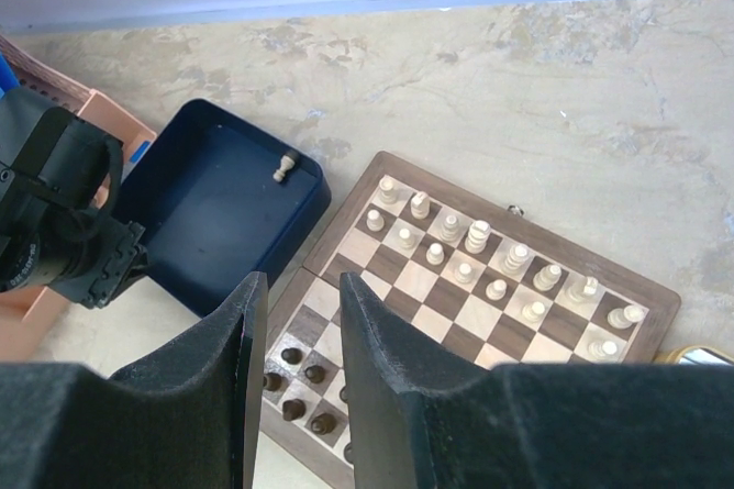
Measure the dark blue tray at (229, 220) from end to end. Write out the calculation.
Physical span ≈ 20.1 cm
Edge pixels: (159, 284), (271, 135)
Apparent span = √((271 − 159)² + (284 − 135)²) = 186 px
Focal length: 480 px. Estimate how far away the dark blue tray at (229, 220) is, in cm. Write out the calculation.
Depth = focal length × physical span ÷ apparent span = 480 × 20.1 ÷ 186 = 51.9 cm
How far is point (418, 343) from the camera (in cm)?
8.9
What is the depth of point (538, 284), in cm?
40.4
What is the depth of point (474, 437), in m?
0.041
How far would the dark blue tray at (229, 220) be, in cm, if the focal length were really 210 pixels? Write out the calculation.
Depth = focal length × physical span ÷ apparent span = 210 × 20.1 ÷ 186 = 22.7 cm
